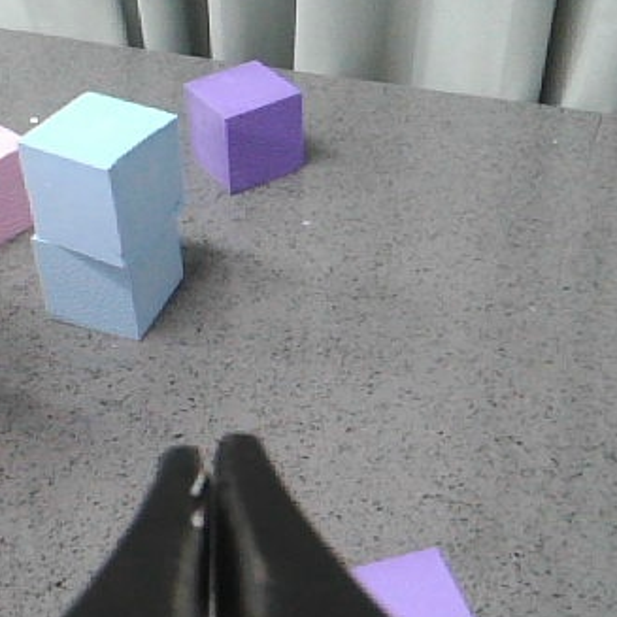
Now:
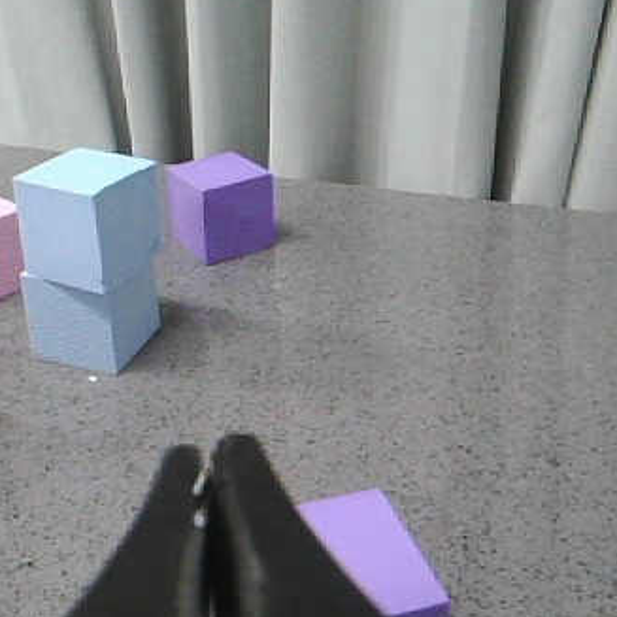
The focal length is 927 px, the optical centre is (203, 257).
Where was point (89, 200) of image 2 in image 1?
[104, 173]
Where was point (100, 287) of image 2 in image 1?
[119, 261]
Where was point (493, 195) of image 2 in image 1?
[543, 94]
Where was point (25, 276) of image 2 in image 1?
[36, 239]
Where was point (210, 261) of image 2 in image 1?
[234, 189]
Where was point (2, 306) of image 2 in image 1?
[13, 249]
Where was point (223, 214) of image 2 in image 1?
[248, 140]
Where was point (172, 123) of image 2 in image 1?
[186, 3]
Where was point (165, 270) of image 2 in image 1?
[185, 201]
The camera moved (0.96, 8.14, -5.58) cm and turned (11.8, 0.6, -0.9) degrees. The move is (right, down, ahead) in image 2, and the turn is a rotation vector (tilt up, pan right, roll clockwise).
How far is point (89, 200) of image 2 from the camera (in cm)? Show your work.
In image 1: (104, 173)
Lens distortion: small
Without the rotation = (104, 173) rotated by (-11.8, -0.6, 0.9) degrees = (94, 363)
Shift in y = 363 - 200 = 163 px
Pixels from centre = 363 - 257 = 106 px
Depth = (focal length * move down - pixels from centre * move ahead) / shift = (927 * 8.14 - 106 * (-5.58)) / 163 = (7545.78 - (-591.48)) / 163 = 8137.26 / 163 = 49.9 cm
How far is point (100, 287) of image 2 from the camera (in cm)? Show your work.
In image 1: (119, 261)
Lens distortion: small
Without the rotation = (119, 261) rotated by (-11.8, -0.6, 0.9) degrees = (106, 453)
Shift in y = 453 - 287 = 166 px
Pixels from centre = 453 - 257 = 196 px
Depth = (focal length * move down - pixels from centre * move ahead) / shift = (927 * 8.14 - 196 * (-5.58)) / 166 = (7545.78 - (-1093.68)) / 166 = 8639.46 / 166 = 52.0 cm
